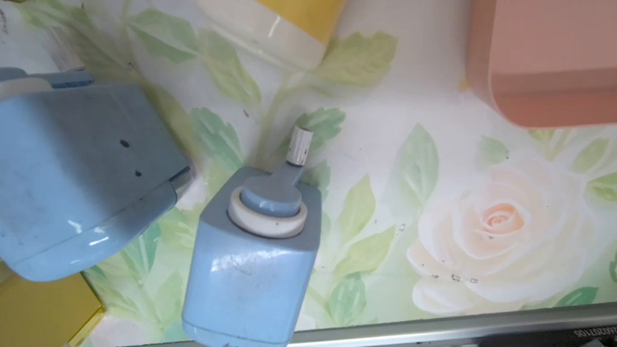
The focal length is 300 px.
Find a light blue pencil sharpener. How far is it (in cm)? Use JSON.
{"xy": [258, 229], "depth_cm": 12.7}
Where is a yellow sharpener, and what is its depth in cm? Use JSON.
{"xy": [3, 327], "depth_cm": 16.3}
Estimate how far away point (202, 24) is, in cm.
16.2
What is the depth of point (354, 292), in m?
0.23
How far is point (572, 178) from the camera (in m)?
0.20
